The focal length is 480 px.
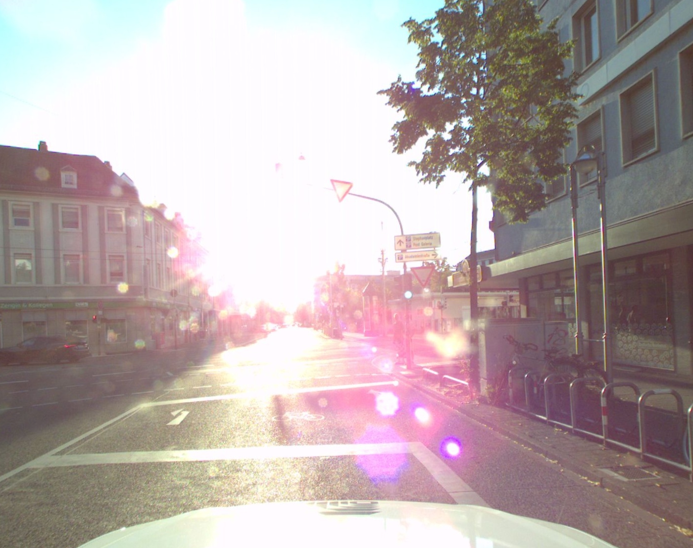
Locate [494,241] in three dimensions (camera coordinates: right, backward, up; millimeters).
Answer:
(5835, -19486, 1208)

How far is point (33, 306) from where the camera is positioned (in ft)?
103

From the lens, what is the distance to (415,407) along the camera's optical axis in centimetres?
855

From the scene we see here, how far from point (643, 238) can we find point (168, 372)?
1438 centimetres

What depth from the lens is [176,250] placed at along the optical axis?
4684cm

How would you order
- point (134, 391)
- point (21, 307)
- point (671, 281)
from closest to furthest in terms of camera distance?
point (671, 281)
point (134, 391)
point (21, 307)

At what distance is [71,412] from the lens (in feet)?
29.2

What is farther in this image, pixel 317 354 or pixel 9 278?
pixel 9 278

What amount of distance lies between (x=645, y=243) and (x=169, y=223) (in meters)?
40.5

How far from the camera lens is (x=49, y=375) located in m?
17.3

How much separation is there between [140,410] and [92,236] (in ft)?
96.9

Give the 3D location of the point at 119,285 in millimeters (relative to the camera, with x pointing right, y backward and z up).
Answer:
(-16675, -34662, -924)

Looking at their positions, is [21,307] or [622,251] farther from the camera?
[21,307]

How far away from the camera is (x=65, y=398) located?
1119 cm

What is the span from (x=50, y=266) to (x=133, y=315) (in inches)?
247

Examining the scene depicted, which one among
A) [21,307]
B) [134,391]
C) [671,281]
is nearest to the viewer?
[671,281]

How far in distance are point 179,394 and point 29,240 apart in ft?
92.8

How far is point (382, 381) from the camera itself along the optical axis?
12377 millimetres

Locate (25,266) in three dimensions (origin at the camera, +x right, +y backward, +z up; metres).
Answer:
(-21.92, -32.20, 0.41)

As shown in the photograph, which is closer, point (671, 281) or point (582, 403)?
point (582, 403)

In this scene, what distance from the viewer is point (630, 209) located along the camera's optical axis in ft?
39.4

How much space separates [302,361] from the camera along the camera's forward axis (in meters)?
19.9

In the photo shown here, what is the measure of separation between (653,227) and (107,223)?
3486 centimetres
